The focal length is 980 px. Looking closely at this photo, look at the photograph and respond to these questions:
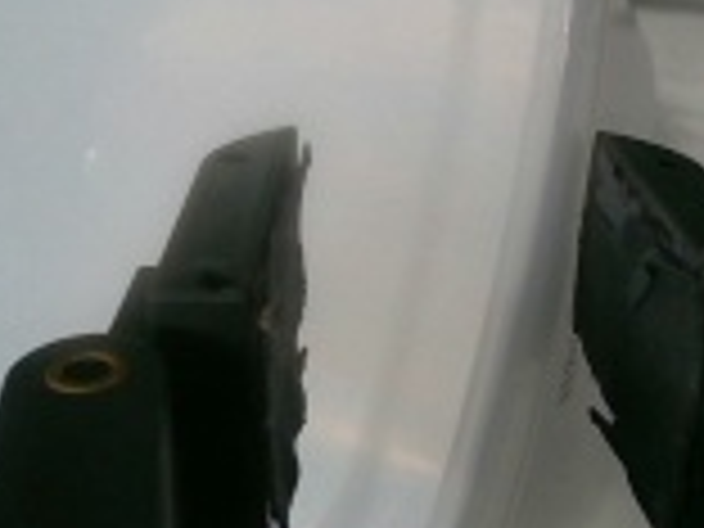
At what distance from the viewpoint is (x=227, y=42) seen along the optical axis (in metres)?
0.143

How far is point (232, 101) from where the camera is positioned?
0.141m

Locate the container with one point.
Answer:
[160, 38]

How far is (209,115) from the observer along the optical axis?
14.2 centimetres

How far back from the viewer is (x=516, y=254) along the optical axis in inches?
4.58

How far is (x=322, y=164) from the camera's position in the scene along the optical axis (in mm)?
131

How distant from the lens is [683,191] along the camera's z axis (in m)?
0.087

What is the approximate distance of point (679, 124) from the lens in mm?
173

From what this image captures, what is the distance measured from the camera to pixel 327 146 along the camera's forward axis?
0.132 metres
